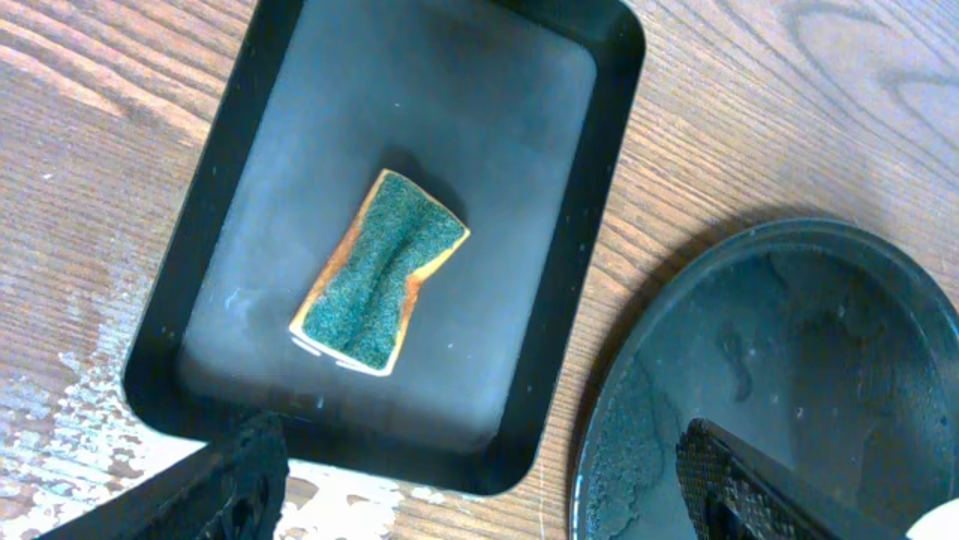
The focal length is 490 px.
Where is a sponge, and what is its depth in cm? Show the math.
Position in the image: (408, 233)
Edge pixels: (335, 357), (427, 194)
Span in the image = sqrt((427 - 335)^2 + (357 - 194)^2) = 187 px
Real span: about 9.0 cm
Depth = focal length * real span / span in the image = 490 * 9.0 / 187 = 23.6 cm
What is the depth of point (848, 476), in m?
0.354
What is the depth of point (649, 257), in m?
0.313
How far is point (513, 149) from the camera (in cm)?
28.6
